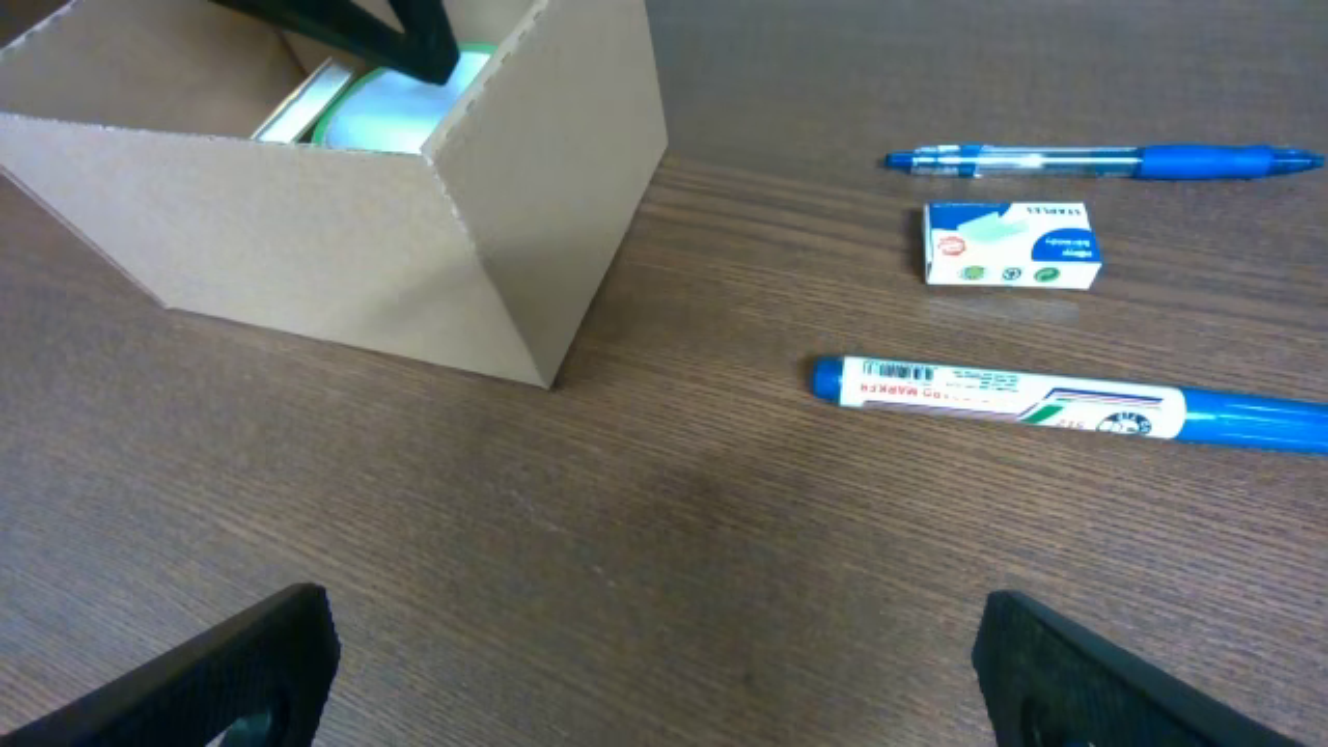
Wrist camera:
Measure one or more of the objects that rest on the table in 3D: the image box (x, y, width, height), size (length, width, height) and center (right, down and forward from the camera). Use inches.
white blue eraser: [923, 201, 179, 89]; [2.1, 1.1, 0.6]; [4.6, -1.6, 9.2] in

